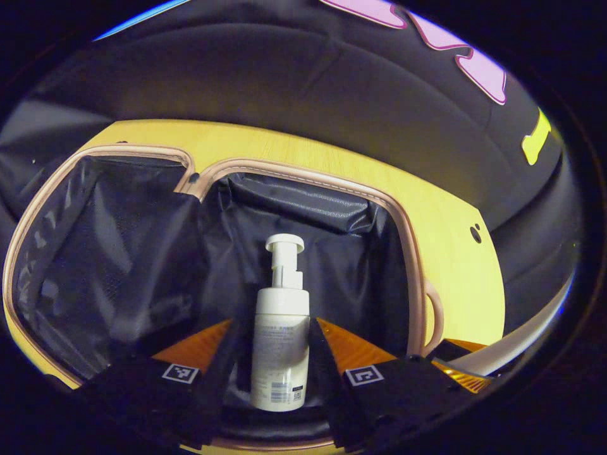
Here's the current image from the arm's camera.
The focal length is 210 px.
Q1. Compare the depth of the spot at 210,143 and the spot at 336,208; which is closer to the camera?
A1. The spot at 336,208

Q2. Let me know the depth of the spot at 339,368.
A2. Roughly 7 centimeters

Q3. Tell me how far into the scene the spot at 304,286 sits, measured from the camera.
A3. Roughly 21 centimeters

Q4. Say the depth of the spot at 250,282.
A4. Roughly 19 centimeters

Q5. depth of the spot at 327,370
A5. Roughly 8 centimeters

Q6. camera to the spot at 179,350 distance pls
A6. Roughly 8 centimeters

